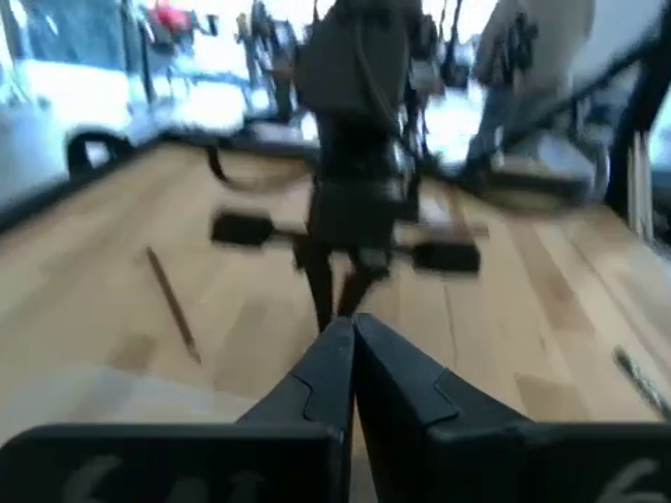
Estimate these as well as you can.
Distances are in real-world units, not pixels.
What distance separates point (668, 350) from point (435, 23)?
Approximately 34.6 centimeters
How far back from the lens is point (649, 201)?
Approximately 66.8 centimeters
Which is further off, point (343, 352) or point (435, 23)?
Point (435, 23)
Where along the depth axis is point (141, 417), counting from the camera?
Approximately 27.2 centimeters
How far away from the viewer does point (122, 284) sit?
Approximately 39.1 centimeters
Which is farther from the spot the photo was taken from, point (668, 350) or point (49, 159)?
Point (49, 159)
